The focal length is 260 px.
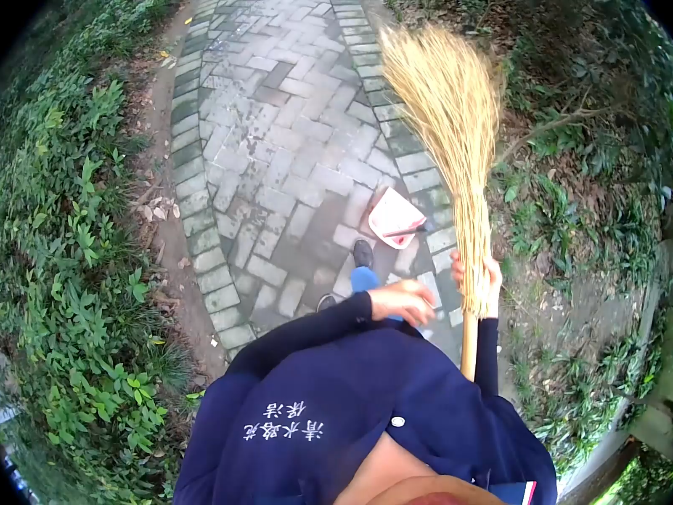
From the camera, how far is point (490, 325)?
0.43 meters

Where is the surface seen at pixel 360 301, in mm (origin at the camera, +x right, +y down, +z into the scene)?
(42, 86, 445)

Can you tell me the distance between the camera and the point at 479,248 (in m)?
0.44

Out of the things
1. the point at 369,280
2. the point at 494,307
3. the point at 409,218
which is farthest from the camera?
the point at 409,218

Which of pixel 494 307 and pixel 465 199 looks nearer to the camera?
pixel 494 307

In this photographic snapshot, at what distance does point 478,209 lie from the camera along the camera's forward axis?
1.558ft

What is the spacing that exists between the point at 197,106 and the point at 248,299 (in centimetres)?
149.1

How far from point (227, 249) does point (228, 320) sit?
0.43 meters

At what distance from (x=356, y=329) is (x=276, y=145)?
4.397 feet

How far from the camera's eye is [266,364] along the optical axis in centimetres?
36.4

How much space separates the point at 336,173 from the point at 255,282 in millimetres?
758

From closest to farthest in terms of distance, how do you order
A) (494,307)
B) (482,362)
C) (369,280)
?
(482,362) < (494,307) < (369,280)

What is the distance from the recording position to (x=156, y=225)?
1485 millimetres

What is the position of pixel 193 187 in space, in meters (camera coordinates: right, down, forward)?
(-0.947, -0.438, 1.488)

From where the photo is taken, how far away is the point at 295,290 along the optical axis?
140.3 centimetres

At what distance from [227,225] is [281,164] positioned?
1.572 feet

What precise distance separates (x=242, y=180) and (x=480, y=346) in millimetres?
1470

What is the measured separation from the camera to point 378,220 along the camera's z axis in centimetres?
133.1

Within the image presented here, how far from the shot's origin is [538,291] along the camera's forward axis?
1466mm

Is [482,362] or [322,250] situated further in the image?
[322,250]

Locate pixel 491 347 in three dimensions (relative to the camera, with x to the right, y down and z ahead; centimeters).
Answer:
(30.6, 18.6, 41.7)

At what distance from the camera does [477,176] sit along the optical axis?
20.04 inches

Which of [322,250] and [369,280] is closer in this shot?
[369,280]
